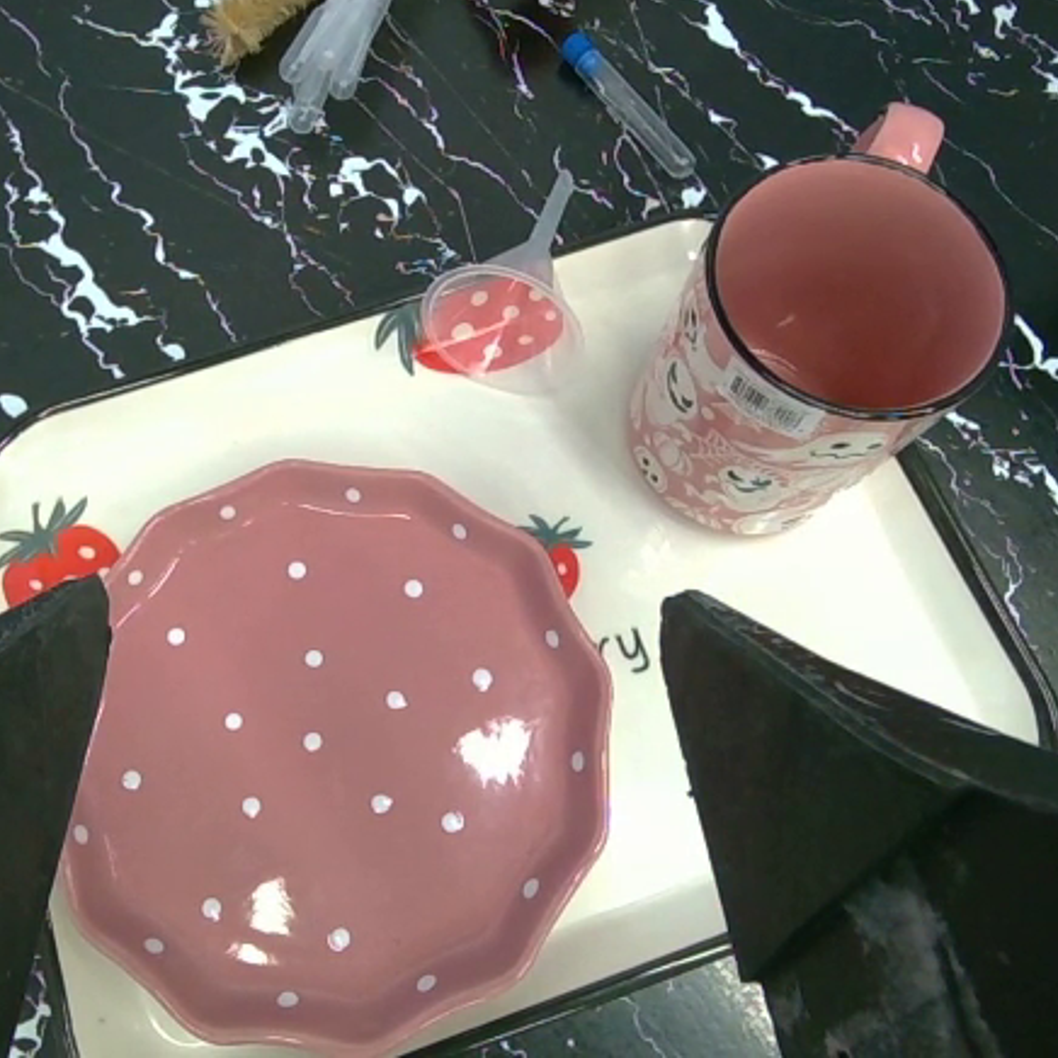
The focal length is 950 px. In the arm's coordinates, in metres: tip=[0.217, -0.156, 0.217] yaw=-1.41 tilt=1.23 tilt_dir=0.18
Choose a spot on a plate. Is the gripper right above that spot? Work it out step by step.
Plate: pixel (326, 743)
Where the gripper would land: (411, 740)
Gap right in the picture ~ -0.030 m
Gap up in the picture ~ -0.001 m
Picture right, in the arm's axes = (cos(yaw), sin(yaw)) = (cos(-1.41), sin(-1.41)) = (0.160, -0.987)
Picture up, in the arm's axes = (-sin(yaw), cos(yaw)) = (0.987, 0.160)
Move = gap right * picture right + gap up * picture up = -0.030 * (0.160, -0.987) + (-0.001) * (0.987, 0.160) = (-0.006, 0.029) m
New position = tip + move = (0.217, -0.156) + (-0.006, 0.029) = (0.211, -0.127) m
Distance to move = sqrt((-0.006)**2 + 0.029**2) = 0.030 m
Lined up (within 0.02 m)? 0.030 >= 0.02, so no
